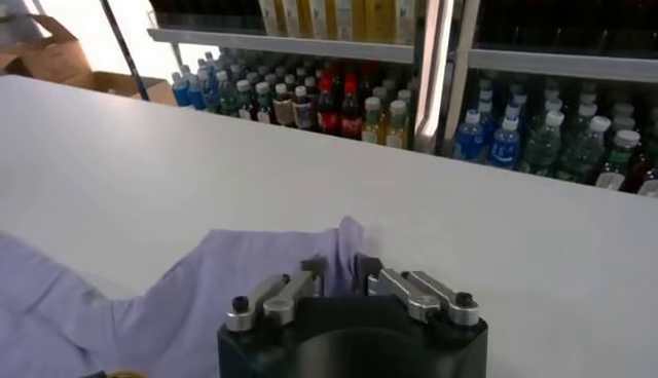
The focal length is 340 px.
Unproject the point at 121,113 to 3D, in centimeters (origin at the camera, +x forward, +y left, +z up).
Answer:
(45.6, 28.4, 10.7)

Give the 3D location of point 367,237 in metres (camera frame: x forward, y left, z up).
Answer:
(0.253, -0.026, -0.033)

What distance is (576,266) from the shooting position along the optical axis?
21.9 centimetres

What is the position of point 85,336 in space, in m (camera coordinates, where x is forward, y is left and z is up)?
(0.212, 0.155, -0.090)

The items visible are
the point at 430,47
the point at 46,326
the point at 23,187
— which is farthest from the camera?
the point at 430,47

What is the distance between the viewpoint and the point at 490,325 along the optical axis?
0.20m

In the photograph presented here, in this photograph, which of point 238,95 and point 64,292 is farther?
point 238,95

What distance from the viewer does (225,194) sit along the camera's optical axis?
0.31m

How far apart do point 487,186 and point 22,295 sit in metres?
0.36

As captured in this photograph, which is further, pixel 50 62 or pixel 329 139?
pixel 50 62

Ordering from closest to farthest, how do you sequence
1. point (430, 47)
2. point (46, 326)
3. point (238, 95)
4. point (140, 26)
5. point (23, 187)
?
point (46, 326) → point (23, 187) → point (430, 47) → point (238, 95) → point (140, 26)

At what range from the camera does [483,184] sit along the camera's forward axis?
28.6cm

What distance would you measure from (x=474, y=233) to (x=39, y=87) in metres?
0.69

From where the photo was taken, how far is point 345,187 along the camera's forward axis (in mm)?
298

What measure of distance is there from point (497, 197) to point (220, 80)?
1.02 meters

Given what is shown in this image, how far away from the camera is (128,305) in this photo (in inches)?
8.90

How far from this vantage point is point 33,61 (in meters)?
2.09

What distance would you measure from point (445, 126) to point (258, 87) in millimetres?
570

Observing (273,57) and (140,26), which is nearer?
(273,57)

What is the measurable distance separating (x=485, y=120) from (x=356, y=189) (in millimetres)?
659

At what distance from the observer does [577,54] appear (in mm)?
636

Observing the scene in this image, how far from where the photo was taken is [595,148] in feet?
2.34

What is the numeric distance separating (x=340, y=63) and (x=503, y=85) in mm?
454
